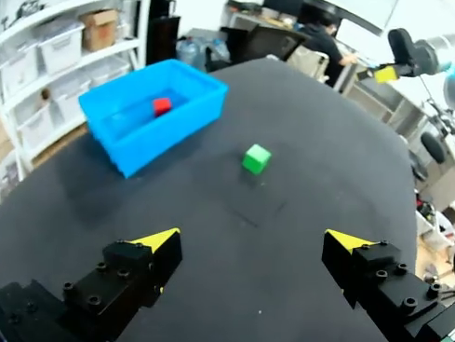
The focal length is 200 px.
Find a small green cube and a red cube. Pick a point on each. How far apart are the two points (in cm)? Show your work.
Small green cube: at (257, 157), depth ≈ 29.7 cm
Red cube: at (162, 104), depth ≈ 31.4 cm
Offset across the image ≈ 19.2 cm
Depth offset = 31.4 − 29.7 = 1.7 cm
Straight-line distance = √(offset across the image² + depth offset²) = √(19.2² + 1.7²) = 19.3 cm
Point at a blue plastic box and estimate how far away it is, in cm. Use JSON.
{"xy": [123, 122], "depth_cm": 30.0}
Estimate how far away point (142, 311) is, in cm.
13.5
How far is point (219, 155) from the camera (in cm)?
31.8
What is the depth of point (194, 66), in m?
1.72
